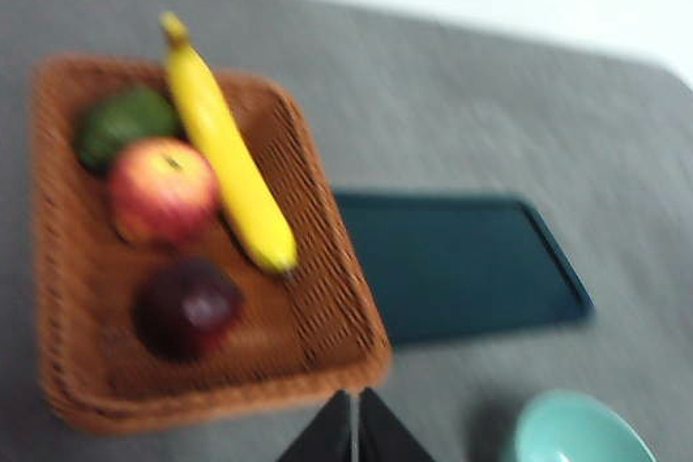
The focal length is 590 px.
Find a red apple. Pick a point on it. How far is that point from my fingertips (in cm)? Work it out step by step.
Where the fingertips would meet: at (360, 406), depth ≈ 12.3 cm
Red apple: at (161, 188), depth ≈ 37.4 cm
Forward = object depth − fingertip depth = 37.4 − 12.3 = 25.1 cm
Right of the fingertips ≈ -12.4 cm
Down from the fingertips ≈ -7.8 cm
Straight-line distance = √(forward² + right² + down²) = √(25.1² + (-12.4)² + (-7.8)²) = 29.1 cm
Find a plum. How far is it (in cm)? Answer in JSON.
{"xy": [188, 306], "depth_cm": 33.9}
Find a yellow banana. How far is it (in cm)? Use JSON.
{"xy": [225, 154], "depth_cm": 43.7}
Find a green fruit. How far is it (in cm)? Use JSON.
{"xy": [124, 122], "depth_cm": 41.2}
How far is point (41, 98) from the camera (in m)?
0.397
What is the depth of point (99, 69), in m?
0.440
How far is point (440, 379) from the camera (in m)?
0.463
